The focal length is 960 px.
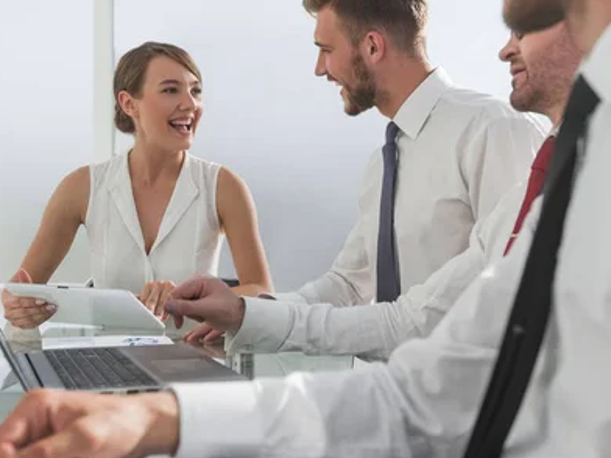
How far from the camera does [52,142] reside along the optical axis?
517cm

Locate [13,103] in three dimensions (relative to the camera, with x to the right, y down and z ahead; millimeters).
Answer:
(-1563, -672, 5147)

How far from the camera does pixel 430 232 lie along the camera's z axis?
9.15 feet

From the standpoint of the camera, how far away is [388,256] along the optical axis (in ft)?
9.01

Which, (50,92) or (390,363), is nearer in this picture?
(390,363)

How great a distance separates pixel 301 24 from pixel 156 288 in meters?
2.85

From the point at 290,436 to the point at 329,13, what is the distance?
7.44 ft

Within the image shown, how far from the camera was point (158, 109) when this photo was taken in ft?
12.0

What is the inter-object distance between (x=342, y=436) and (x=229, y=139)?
4.12 m

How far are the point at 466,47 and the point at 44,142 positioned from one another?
2307 mm

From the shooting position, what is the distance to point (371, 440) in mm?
1141

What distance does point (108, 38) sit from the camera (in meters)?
5.02

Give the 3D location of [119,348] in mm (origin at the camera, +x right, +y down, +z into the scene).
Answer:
(-383, 245, 1983)

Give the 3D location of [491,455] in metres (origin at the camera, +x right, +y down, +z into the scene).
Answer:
(0.20, 0.24, 1.01)

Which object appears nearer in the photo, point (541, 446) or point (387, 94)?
point (541, 446)

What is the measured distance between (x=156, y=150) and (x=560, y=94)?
1904mm

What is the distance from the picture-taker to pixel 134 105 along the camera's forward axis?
3.74 metres

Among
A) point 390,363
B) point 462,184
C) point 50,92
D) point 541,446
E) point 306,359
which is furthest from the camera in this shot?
point 50,92

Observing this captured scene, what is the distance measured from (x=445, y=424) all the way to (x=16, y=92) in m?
4.43

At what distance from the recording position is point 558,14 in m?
1.07

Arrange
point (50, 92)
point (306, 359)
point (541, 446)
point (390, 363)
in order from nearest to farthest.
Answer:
1. point (541, 446)
2. point (390, 363)
3. point (306, 359)
4. point (50, 92)

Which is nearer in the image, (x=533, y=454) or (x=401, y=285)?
(x=533, y=454)

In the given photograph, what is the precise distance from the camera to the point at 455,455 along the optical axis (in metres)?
1.19
